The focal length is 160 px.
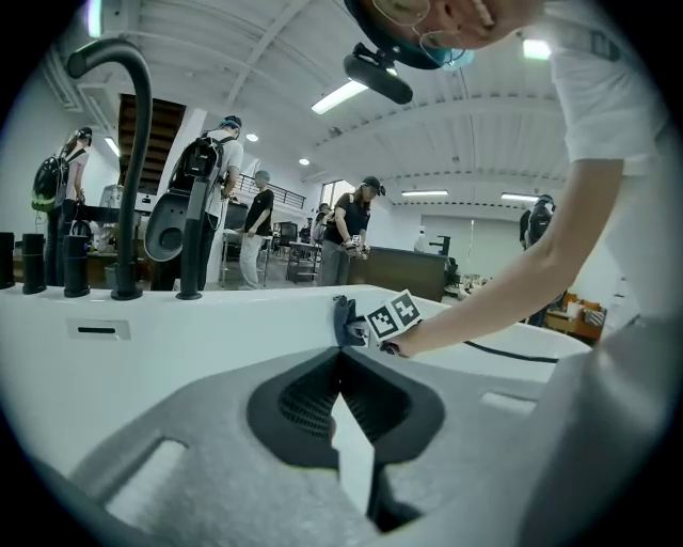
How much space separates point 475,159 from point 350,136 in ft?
7.865

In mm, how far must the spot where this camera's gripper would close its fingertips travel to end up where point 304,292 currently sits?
286

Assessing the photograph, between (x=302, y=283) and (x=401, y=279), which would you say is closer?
(x=401, y=279)

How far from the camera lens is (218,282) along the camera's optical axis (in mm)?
2017

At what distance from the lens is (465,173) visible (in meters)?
2.698

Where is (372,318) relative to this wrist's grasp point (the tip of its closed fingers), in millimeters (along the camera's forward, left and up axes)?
(199, -52, -45)

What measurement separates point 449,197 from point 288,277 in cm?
493.4

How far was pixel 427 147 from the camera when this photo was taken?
2372mm

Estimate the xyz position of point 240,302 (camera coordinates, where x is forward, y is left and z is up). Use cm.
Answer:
(24.0, 17.0, -5.6)

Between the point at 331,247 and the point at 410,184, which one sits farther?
the point at 410,184

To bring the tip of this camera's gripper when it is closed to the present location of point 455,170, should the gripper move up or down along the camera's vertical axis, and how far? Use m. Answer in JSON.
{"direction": "up", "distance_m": 2.204}

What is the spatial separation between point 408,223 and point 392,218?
2.077ft

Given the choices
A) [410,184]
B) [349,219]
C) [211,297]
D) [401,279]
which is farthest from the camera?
[410,184]

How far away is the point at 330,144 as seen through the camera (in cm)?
268.2

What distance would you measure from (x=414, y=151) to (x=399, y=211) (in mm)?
2969

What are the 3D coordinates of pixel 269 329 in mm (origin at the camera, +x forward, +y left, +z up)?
(276, 137, -113)

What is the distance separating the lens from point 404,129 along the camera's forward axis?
2.087 m

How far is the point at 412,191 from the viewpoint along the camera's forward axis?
148.30 inches

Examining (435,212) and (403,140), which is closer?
(403,140)

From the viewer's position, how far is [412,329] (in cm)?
29.2

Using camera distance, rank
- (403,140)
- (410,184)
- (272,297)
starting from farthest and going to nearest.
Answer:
1. (410,184)
2. (403,140)
3. (272,297)

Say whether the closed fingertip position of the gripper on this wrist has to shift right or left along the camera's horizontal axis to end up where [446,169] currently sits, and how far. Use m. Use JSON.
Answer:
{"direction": "right", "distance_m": 2.261}

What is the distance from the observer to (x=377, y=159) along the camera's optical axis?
3.185 m

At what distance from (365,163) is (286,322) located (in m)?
4.161

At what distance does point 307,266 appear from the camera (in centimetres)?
347.0

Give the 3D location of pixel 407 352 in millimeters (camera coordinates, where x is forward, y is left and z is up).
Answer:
(299, -133, -171)

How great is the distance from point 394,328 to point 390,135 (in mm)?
3309
